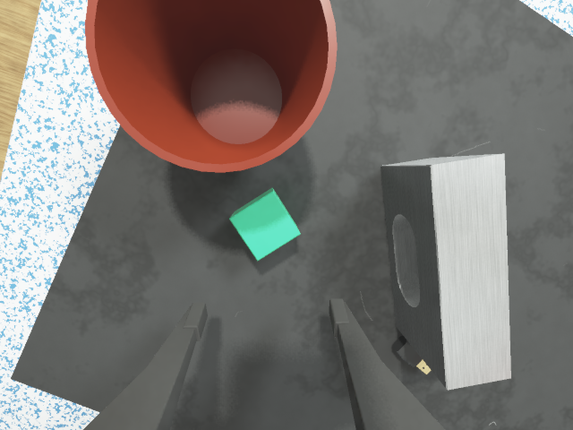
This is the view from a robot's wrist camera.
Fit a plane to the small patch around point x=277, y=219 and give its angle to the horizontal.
around 0 deg
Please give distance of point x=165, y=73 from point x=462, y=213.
around 16 cm
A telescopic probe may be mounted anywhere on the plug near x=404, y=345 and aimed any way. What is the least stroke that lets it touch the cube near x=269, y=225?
around 11 cm
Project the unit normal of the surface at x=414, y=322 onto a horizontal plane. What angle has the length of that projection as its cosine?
around 0 deg
